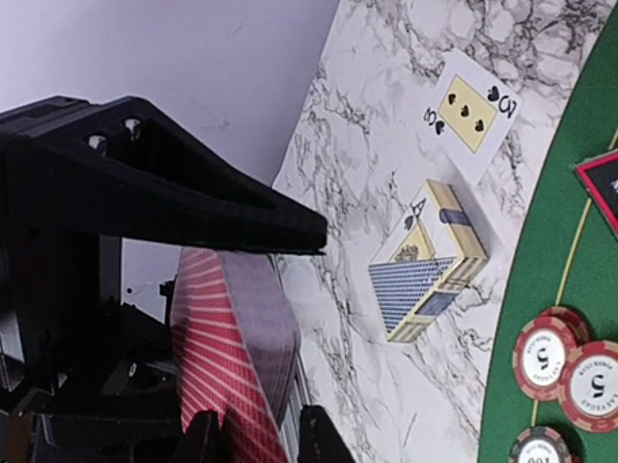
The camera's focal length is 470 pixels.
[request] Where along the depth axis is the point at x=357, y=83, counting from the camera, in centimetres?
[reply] 44.2
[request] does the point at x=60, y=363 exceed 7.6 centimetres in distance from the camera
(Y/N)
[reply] Y
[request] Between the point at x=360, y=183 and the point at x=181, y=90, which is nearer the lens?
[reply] point at x=360, y=183
